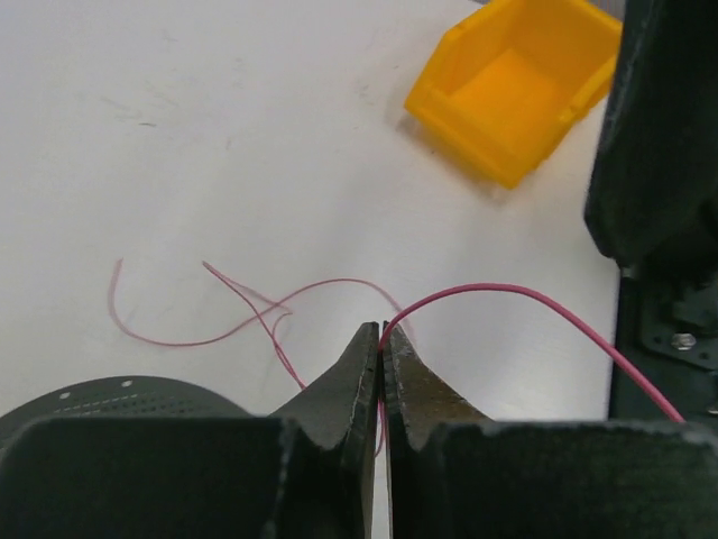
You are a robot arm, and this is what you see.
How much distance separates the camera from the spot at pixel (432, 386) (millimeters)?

About 92 millimeters.

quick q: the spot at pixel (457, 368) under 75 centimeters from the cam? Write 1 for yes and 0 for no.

1

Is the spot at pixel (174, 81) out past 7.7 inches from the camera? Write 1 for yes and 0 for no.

1

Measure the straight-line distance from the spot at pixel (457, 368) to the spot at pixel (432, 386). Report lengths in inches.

About 10.6 inches.

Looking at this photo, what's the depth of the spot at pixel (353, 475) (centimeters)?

The depth is 4.5 centimeters.

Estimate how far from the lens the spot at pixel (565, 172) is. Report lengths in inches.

Roughly 17.3 inches.

